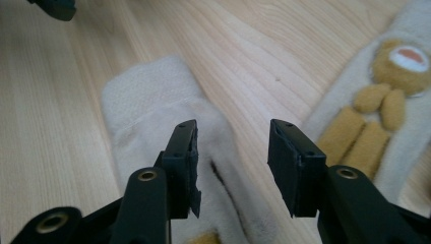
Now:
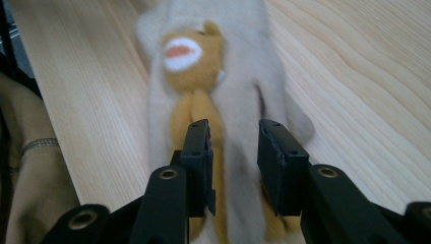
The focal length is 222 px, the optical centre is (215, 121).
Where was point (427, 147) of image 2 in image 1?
out of view
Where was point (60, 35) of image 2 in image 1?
[28, 87]
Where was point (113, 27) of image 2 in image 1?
[83, 84]
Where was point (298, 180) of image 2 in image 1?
on the gripper
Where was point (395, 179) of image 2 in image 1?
out of view
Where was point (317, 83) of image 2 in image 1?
hidden
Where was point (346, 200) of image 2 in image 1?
on the gripper
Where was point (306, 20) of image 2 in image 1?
[282, 93]
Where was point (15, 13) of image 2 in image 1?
out of view
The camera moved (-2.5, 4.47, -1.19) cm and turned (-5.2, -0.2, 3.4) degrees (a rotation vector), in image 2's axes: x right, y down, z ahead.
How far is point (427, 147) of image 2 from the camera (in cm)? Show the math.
Match in image 1: out of view, so can't triangulate
Depth by eye ≈ 14.9 cm
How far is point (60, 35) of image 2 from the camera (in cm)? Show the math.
Match in image 1: (28, 87)
Lens distortion: small
Corrected for the turn = (28, 87) rotated by (5.2, 0.2, -3.4) degrees = (24, 78)
Parallax in y = 78 − 35 = 43 px
Pixels from centre = 78 − 121 = -43 px
Depth = (focal length × move down − pixels from centre × move ahead) ÷ parallax = (222 × 4.47 − (-43) × (-1.19)) ÷ 43 = (992.34 − 51.17) ÷ 43 = 941.17 ÷ 43 = 21.9 cm
